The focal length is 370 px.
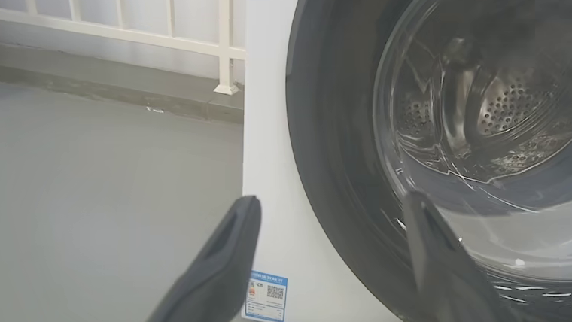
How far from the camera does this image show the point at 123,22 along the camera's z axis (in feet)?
4.177

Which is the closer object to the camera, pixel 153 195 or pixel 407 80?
pixel 407 80

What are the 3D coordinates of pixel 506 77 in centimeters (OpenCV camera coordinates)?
(24.3, -9.2, 38.4)

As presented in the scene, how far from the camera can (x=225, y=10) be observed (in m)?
1.156

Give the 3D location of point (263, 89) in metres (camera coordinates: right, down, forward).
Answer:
(-0.025, -0.080, 0.421)

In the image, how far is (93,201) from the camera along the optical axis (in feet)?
2.919

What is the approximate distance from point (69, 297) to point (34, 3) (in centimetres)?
108.8

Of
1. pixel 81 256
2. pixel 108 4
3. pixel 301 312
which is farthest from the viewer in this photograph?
pixel 108 4

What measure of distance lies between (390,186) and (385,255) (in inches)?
3.42

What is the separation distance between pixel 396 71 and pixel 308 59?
3.97 inches

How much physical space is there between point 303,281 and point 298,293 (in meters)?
0.027

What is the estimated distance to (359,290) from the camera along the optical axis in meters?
0.537

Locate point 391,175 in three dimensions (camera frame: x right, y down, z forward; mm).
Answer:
(124, 18, 436)

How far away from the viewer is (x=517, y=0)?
333 mm

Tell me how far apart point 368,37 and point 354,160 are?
0.136 metres

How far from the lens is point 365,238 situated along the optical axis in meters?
0.450

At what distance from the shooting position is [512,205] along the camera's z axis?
0.442 meters

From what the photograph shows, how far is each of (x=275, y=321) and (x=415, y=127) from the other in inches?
15.08

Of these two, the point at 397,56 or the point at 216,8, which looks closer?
the point at 397,56

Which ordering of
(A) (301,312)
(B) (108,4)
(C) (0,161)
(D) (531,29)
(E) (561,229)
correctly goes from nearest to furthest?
(D) (531,29) → (E) (561,229) → (A) (301,312) → (C) (0,161) → (B) (108,4)

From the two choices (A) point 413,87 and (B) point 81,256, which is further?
(B) point 81,256

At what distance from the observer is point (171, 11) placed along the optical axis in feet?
3.968

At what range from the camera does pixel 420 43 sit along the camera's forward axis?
0.377 metres
